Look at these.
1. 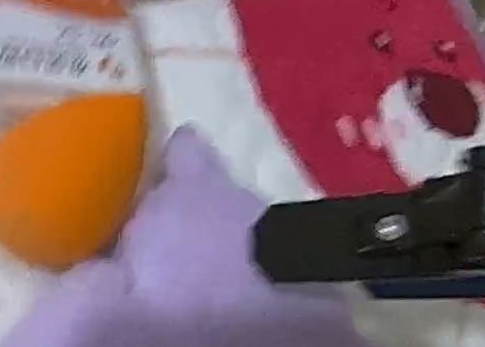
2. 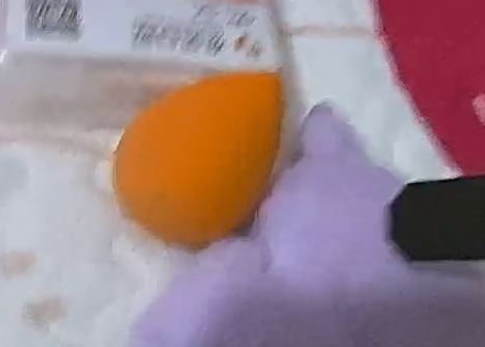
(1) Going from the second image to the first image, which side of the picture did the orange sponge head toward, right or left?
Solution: Left
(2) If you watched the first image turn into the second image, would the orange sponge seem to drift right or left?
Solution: Right
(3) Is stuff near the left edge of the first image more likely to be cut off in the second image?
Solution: No
